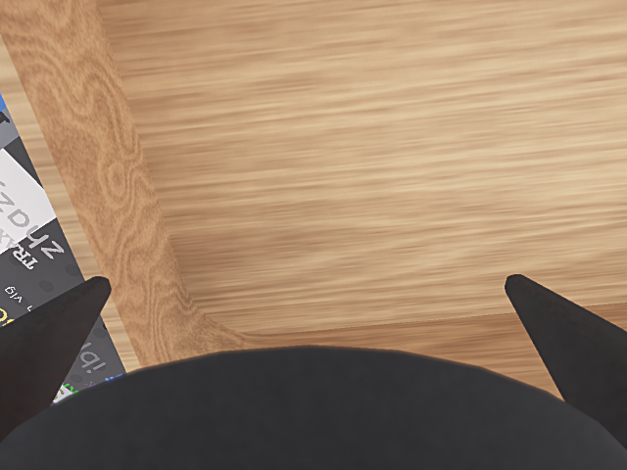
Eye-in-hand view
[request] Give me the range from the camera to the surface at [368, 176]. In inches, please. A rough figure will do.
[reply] 6
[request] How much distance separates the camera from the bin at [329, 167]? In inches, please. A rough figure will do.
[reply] 6
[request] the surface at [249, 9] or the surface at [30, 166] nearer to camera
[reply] surface at [249, 9]
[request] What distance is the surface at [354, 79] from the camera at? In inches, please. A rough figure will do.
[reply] 5
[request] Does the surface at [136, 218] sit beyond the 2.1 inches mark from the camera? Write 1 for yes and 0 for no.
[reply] 1
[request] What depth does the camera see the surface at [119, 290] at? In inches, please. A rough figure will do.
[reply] 5
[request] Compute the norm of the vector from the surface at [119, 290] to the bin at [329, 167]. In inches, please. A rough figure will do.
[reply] 3
